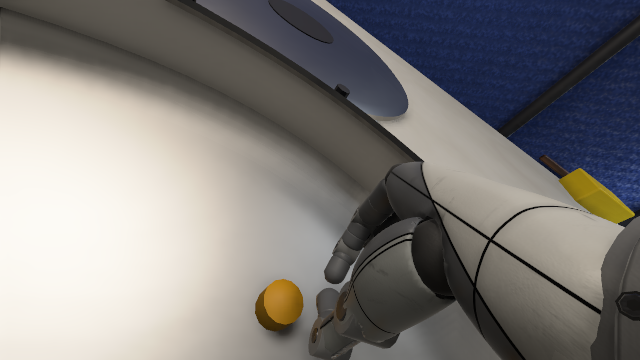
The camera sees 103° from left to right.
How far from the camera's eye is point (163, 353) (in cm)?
13.3

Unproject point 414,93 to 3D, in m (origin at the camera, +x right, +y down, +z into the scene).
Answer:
(0.330, -0.302, 0.897)

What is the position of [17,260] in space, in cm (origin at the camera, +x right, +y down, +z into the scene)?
(-15.0, 4.0, 12.7)

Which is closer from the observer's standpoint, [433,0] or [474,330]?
[474,330]

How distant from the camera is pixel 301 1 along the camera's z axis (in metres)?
0.826

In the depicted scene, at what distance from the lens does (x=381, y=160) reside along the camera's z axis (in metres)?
0.285

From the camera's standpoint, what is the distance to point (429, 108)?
866 mm

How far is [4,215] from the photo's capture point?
0.135 meters

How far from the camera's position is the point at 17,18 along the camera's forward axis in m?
0.213

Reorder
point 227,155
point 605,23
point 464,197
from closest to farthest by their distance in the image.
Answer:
point 464,197 → point 227,155 → point 605,23

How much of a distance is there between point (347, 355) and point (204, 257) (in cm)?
10.8

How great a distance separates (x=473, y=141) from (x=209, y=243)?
946mm

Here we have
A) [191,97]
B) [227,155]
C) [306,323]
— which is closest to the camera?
[306,323]

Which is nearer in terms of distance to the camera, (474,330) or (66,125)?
(66,125)

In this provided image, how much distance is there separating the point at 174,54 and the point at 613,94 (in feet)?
6.579

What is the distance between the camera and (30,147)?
0.533 feet

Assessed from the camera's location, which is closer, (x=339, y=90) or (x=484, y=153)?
(x=339, y=90)

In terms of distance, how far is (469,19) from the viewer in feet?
4.356

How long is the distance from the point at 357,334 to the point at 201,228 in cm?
13.2

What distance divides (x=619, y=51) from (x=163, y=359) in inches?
79.12

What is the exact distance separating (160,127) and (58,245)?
0.387 feet

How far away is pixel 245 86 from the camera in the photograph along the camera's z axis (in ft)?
0.919

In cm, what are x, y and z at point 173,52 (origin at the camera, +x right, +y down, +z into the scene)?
(-14.7, -12.8, 25.7)
